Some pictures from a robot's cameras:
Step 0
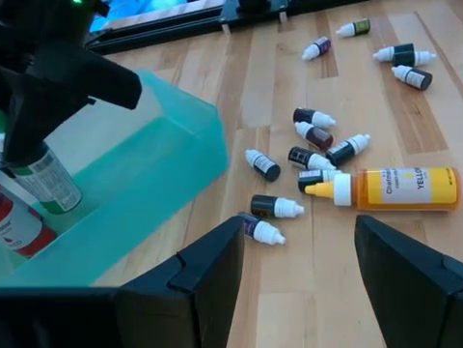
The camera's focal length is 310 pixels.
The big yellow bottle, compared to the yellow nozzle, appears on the right side in the image.
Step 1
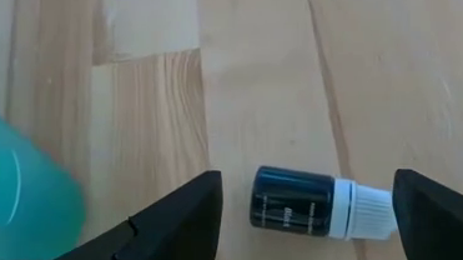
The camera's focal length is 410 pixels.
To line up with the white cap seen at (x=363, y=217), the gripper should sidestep right.
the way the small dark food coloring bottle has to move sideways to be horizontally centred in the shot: left.
